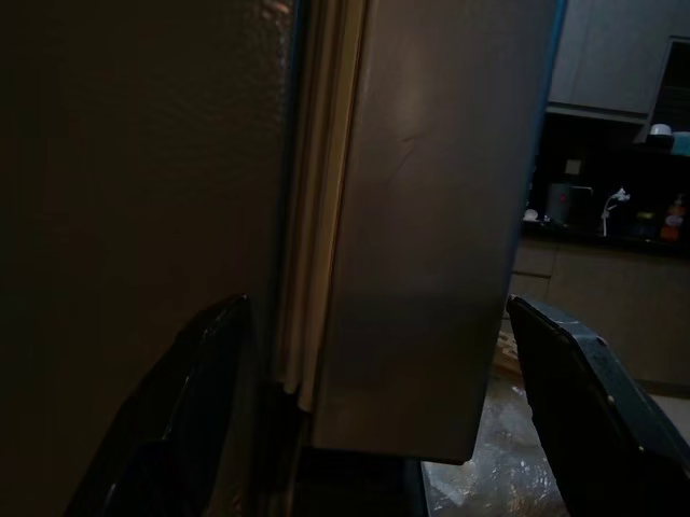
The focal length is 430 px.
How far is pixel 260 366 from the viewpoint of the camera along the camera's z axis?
108 mm

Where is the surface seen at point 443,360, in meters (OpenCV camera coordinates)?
(0.021, 0.023, 0.095)

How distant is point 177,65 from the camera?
0.091 meters

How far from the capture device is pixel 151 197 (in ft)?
0.320

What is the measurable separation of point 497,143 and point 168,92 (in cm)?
7.0

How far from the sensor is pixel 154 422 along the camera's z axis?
6.3 centimetres

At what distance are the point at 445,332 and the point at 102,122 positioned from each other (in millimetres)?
88

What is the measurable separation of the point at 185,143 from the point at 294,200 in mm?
27

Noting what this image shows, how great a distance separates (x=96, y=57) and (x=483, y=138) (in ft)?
0.272

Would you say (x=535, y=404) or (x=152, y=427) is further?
(x=535, y=404)

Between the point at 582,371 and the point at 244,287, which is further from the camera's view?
the point at 244,287

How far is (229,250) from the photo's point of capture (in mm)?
100

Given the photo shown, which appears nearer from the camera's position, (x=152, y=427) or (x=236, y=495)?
(x=152, y=427)

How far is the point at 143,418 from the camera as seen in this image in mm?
64

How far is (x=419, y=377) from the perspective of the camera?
96 mm

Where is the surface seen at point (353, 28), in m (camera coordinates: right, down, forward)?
(0.001, -0.045, 0.085)

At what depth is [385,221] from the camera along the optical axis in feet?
0.302

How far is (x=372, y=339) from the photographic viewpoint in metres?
0.097

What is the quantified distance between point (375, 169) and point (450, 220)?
1.9 cm

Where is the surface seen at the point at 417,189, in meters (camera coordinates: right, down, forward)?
(0.015, -0.014, 0.090)
